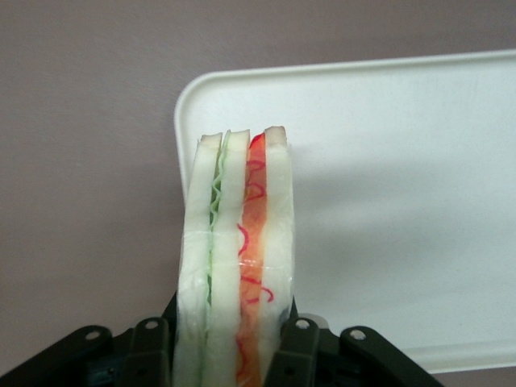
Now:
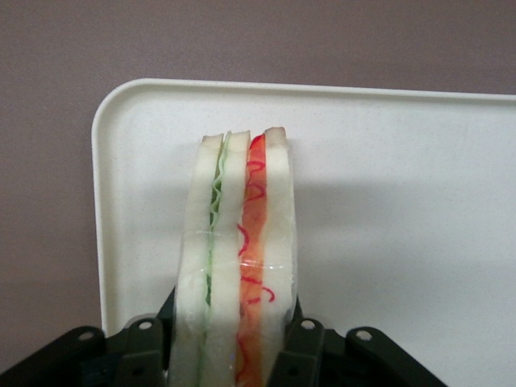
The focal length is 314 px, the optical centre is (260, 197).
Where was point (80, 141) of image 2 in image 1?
[162, 129]
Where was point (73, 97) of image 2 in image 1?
[154, 95]
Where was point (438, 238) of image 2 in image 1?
[458, 178]
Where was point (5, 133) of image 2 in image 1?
[105, 130]
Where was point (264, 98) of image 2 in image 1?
[305, 78]
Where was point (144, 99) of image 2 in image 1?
[210, 90]
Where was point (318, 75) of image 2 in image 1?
[347, 53]
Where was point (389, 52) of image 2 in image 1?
[405, 26]
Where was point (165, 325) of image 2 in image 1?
on the gripper
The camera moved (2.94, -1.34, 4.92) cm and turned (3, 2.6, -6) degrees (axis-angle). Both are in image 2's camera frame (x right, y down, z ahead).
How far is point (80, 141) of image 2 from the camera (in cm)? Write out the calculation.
In image 1: (162, 129)
Lens distortion: small
Corrected for the turn = (162, 129) rotated by (-3, -2.6, 6) degrees = (154, 135)
Disparity in x = 154 - 80 = 74 px
Pixels from centre = 154 - 260 = -106 px
Depth = (focal length · move right - pixels from centre · move ahead) / disparity = (314 · 2.94 - (-106) · 4.92) / 74 = (923.16 - (-521.52)) / 74 = 1444.68 / 74 = 19.5 cm
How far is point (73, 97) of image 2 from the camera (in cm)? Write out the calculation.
In image 1: (154, 95)
Lens distortion: small
Corrected for the turn = (154, 95) rotated by (-3, -2.6, 6) degrees = (150, 100)
Disparity in x = 150 - 73 = 77 px
Pixels from centre = 150 - 260 = -110 px
Depth = (focal length · move right - pixels from centre · move ahead) / disparity = (314 · 2.94 - (-110) · 4.92) / 77 = (923.16 - (-541.2)) / 77 = 1464.36 / 77 = 19.0 cm
